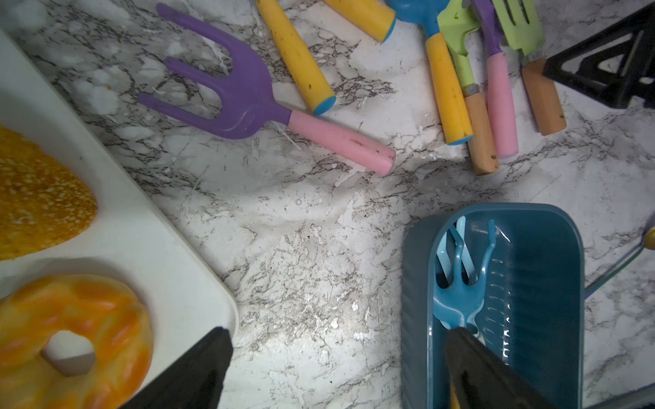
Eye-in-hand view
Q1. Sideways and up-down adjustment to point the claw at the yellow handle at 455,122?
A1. Approximately 12 cm right and 6 cm up.

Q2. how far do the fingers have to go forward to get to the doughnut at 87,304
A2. About 5 cm along the axis.

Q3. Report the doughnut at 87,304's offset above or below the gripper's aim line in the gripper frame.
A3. You'd move 4 cm down.

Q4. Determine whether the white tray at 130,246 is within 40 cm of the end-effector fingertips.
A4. yep

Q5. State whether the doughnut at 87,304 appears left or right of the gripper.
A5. Going by the photo, left.

